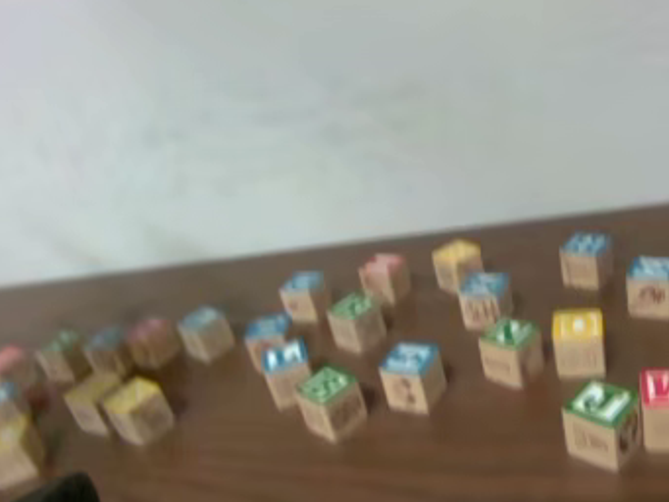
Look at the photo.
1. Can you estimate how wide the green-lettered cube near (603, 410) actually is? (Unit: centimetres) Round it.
4
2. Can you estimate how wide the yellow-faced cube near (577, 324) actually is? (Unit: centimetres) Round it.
3
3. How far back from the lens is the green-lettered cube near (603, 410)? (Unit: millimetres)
323
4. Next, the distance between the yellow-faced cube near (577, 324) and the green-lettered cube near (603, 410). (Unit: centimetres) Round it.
8
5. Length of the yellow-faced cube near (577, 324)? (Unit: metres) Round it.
0.04
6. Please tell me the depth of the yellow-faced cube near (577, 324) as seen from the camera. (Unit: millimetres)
396
